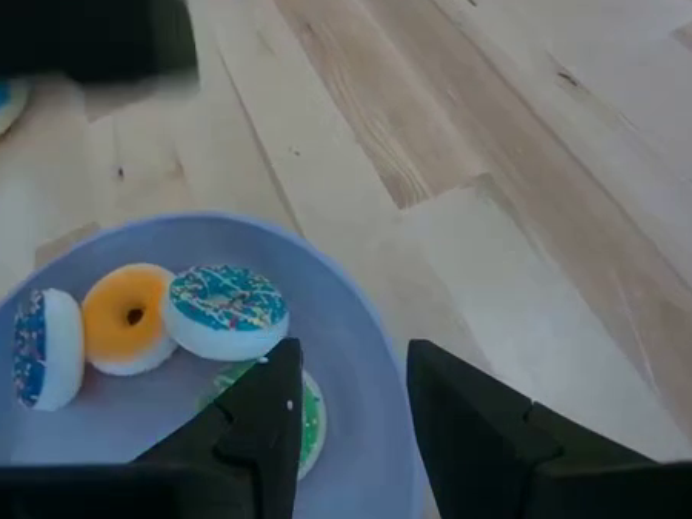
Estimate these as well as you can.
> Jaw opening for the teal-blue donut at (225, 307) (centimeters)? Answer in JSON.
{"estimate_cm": 4.5}
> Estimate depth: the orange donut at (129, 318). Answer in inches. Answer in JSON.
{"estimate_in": 8.3}
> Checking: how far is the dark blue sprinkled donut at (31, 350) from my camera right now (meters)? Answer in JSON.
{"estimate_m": 0.191}
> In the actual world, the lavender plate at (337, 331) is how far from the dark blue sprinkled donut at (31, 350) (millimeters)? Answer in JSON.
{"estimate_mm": 117}
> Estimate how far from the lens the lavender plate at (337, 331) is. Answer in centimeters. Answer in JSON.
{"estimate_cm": 19.2}
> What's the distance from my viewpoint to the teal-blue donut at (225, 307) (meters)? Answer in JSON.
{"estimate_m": 0.183}
